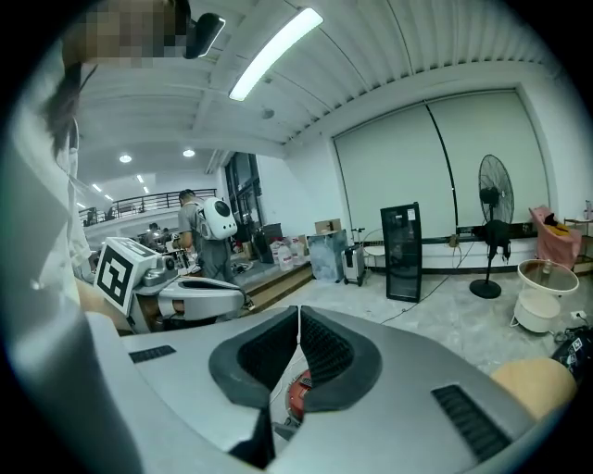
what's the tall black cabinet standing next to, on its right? a black standing fan
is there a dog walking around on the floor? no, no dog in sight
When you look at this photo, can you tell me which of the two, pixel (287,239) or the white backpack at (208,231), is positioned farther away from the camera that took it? Pixel (287,239)
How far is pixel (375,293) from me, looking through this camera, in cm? 164 centimetres
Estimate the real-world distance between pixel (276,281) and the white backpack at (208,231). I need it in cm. 156 centimetres
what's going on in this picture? a fisheye view from a gripper shows a bright workshop-like room with a person wearing a backpack, a standing fan, a black glass-front cabinet and assorted clutter.
